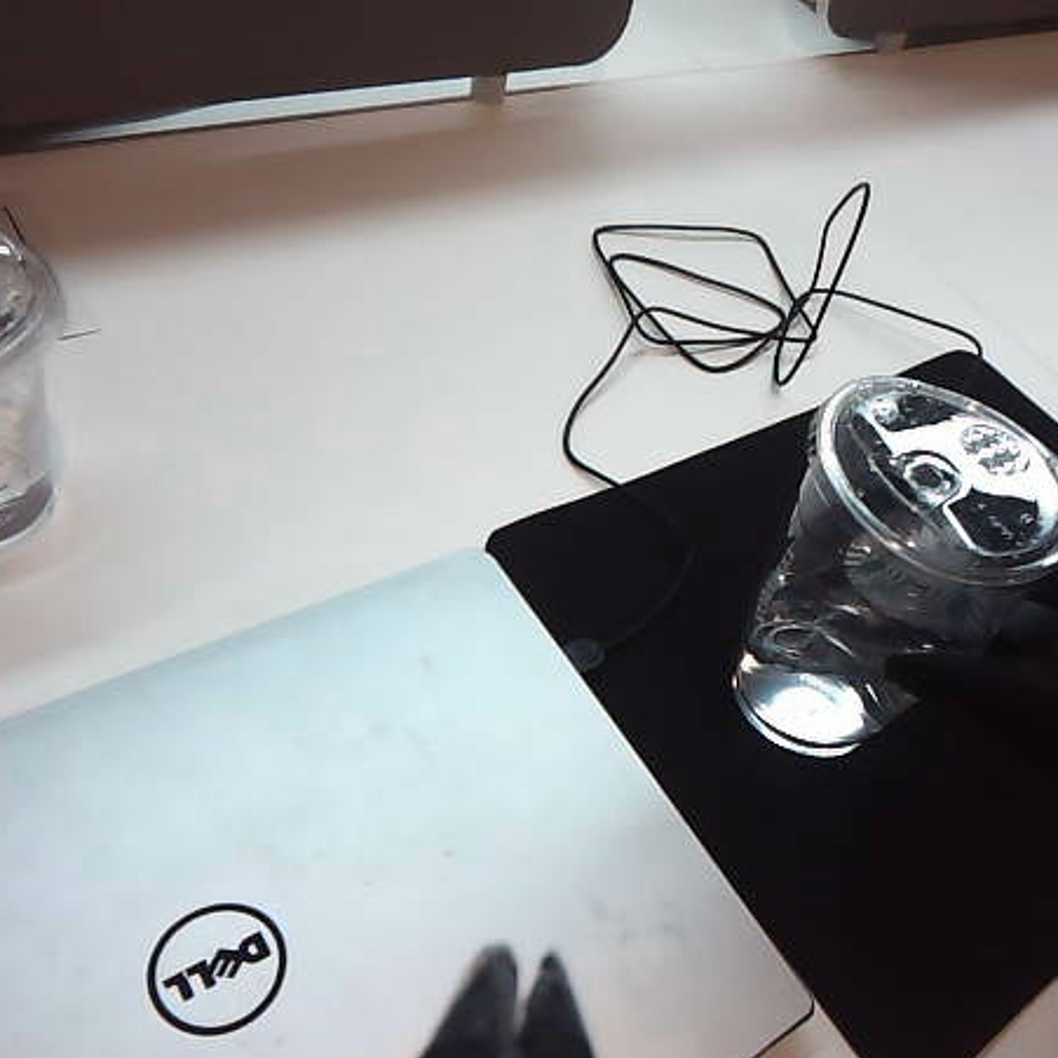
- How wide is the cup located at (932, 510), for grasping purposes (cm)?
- approx. 7.9 centimetres
